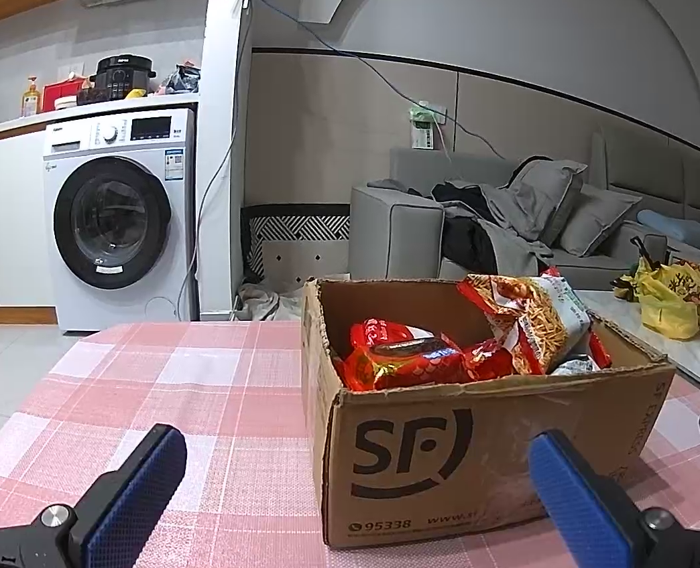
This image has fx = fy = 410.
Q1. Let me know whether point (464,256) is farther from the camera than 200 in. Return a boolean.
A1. False

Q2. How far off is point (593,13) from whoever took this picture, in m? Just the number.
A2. 2.791

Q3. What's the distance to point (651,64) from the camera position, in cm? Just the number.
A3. 300.0

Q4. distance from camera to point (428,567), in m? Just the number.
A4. 0.240

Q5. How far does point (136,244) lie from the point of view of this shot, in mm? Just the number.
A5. 1964

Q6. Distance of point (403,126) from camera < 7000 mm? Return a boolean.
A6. True

